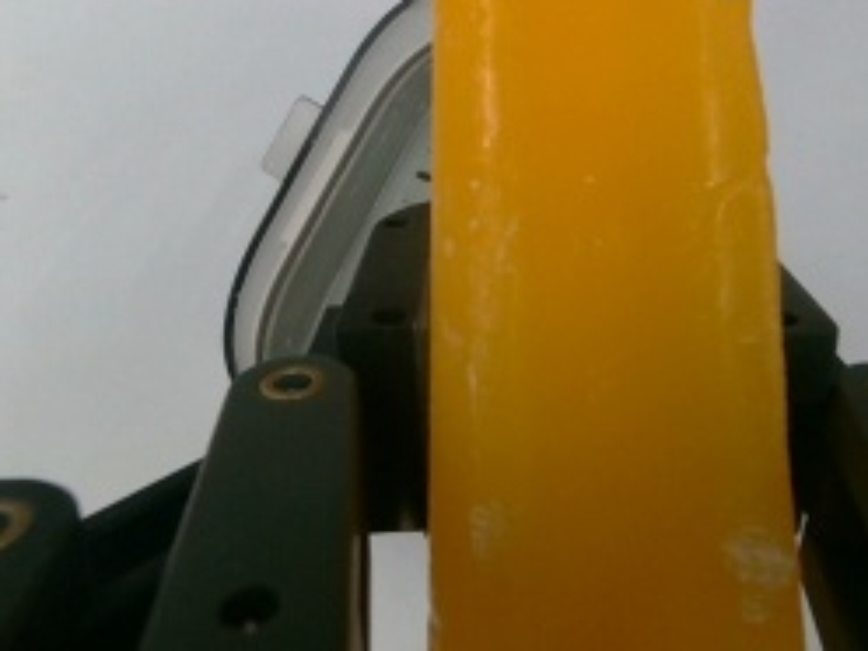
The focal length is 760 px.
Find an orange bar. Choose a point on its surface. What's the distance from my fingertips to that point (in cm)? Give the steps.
Where the fingertips would meet: at (537, 254), depth: about 10.8 cm
Orange bar: at (614, 558), depth: about 6.9 cm
Forward = object depth - fingertip depth = 6.9 - 10.8 = -3.9 cm
Right of the fingertips: about 0.5 cm
Down from the fingertips: about 2.9 cm
Straight-line distance = sqrt(forward^2 + right^2 + down^2) = sqrt((-3.9)^2 + 0.5^2 + 2.9^2) = 4.9 cm
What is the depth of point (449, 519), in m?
0.070
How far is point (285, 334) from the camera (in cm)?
19.7
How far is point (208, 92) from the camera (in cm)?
24.8
